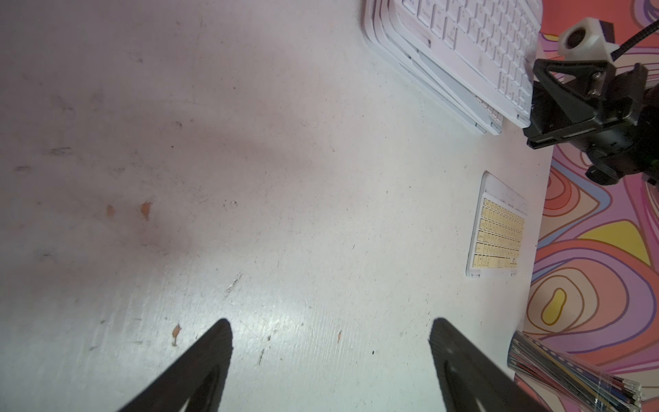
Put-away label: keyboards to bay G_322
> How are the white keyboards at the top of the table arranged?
Stacked in a pile
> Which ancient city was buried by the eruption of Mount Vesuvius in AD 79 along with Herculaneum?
Pompeii was buried along with Herculaneum.
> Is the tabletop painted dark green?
No, the tabletop is a pale, whitish colour.
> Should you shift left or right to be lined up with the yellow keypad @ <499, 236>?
Right
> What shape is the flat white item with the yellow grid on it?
It is rectangular.
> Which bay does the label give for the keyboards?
The label gives bay G_322.
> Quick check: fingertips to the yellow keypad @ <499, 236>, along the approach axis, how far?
10.5 inches
